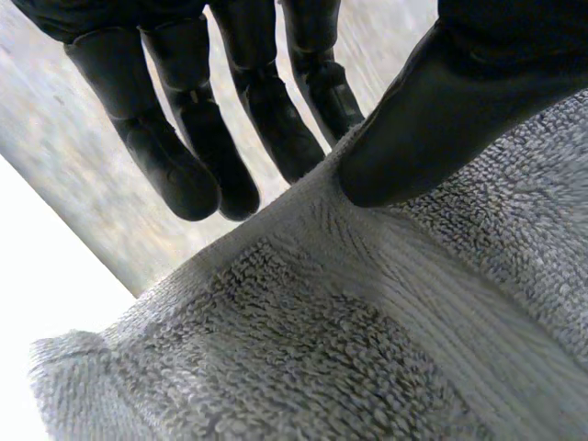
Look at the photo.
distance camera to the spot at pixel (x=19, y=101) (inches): 21.6
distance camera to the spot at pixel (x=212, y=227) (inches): 25.2
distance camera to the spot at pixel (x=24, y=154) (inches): 22.3
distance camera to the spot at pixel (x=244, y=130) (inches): 24.1
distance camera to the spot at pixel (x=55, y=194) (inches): 23.1
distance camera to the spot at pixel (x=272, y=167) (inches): 24.9
